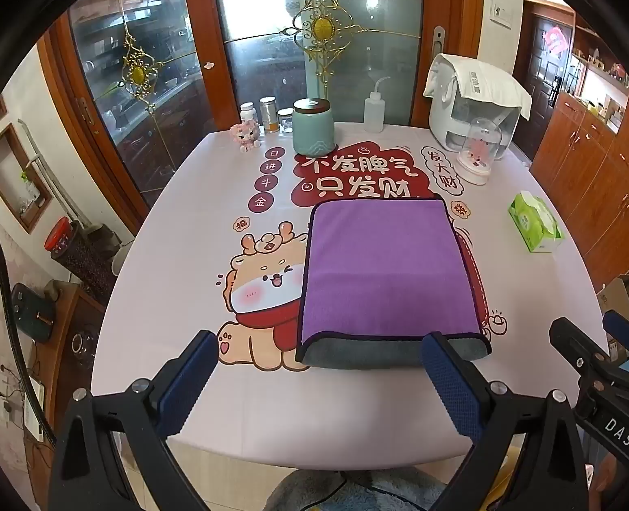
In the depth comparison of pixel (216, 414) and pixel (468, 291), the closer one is pixel (216, 414).
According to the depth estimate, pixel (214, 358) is 0.101 m from the camera.
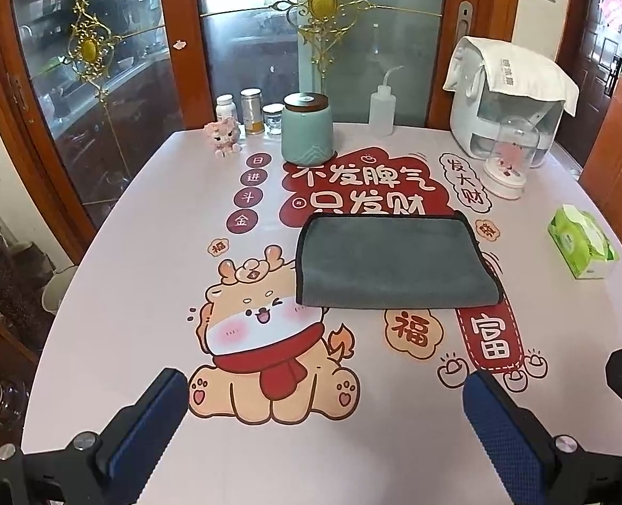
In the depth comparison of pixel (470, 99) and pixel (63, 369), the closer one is pixel (63, 369).
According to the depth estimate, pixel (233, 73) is 0.769 m from the camera.
